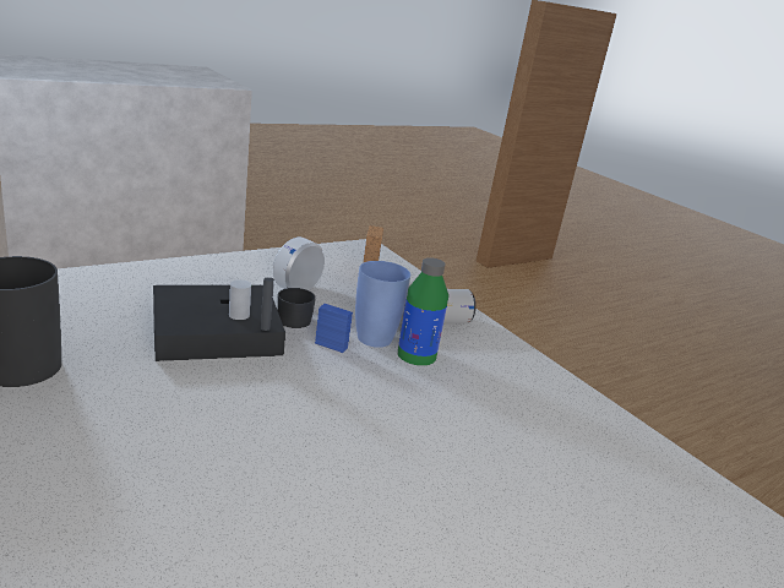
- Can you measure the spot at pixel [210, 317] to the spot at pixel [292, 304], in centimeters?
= 11.6
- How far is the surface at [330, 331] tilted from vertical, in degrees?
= 0
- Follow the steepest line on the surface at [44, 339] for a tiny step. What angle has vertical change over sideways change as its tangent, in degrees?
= 89
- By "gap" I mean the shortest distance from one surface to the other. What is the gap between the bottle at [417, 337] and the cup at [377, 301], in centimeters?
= 0.5
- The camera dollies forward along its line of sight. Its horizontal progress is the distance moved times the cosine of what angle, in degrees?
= 25
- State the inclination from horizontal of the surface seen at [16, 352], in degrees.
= 89
